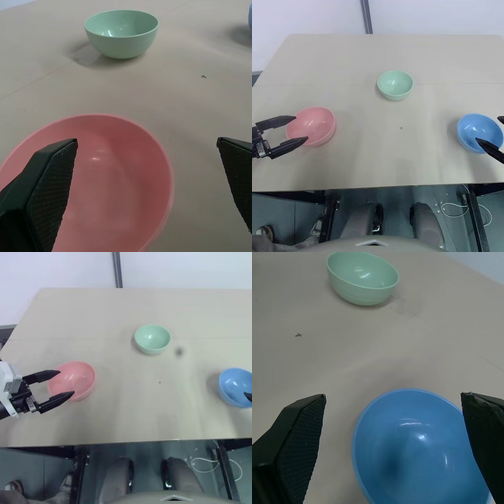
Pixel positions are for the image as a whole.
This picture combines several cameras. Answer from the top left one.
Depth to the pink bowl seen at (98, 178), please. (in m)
Roughly 0.207 meters from the viewpoint.
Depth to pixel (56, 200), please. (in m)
Roughly 0.075 meters from the viewpoint.
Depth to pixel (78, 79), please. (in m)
Roughly 0.331 meters from the viewpoint.
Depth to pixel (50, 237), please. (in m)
Roughly 0.069 meters from the viewpoint.
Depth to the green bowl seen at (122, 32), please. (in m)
Roughly 0.392 meters from the viewpoint.
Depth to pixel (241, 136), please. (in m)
Roughly 0.240 meters from the viewpoint.
